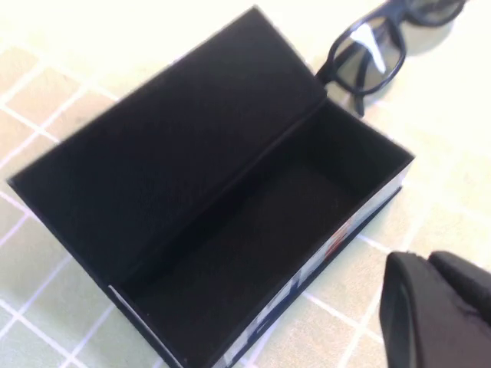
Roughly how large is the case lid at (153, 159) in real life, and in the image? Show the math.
Real size ≈ 16.0 cm
Opposite edges: (56, 235), (292, 51)
Apparent size = √((292 − 56)² + (235 − 51)²) = 299 px
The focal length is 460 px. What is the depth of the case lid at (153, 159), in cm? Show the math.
Depth = focal length × real size / apparent size = 460 × 16.0 / 299 = 24.6 cm
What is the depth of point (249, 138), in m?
0.248
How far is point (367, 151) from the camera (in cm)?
25.9
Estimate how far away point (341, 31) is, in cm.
35.1
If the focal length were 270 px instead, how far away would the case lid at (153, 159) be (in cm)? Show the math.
Depth = focal length × real size / apparent size = 270 × 16.0 / 299 = 14.4 cm
